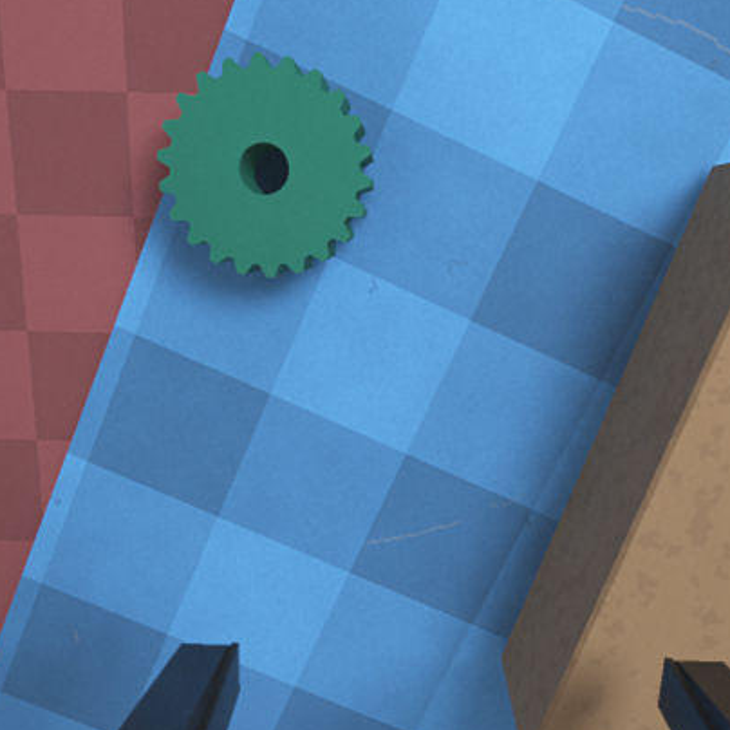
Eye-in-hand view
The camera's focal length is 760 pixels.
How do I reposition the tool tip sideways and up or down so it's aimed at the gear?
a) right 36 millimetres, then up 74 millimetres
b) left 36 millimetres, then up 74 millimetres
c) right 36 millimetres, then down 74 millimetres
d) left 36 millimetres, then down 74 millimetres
b
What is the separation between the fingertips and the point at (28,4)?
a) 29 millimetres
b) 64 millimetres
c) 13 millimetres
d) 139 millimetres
d
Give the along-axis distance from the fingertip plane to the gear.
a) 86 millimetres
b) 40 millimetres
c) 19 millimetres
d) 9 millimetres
b
